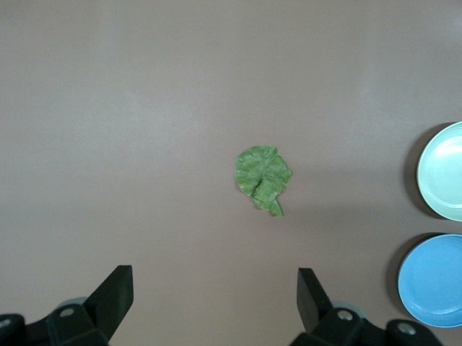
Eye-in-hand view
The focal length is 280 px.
Centering the claw on the wrinkly green lettuce means moving it 0.068 m to the right and 0.032 m up.
Along the gripper's pointing direction, the wrinkly green lettuce lies ahead of the fingertips by 0.404 m.
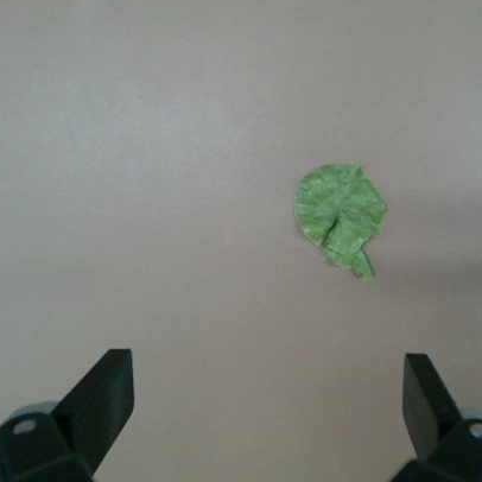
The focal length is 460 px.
Centering the claw on the wrinkly green lettuce means moving it 0.062 m to the right and 0.017 m up.
Along the gripper's pointing direction, the wrinkly green lettuce lies ahead of the fingertips by 0.413 m.
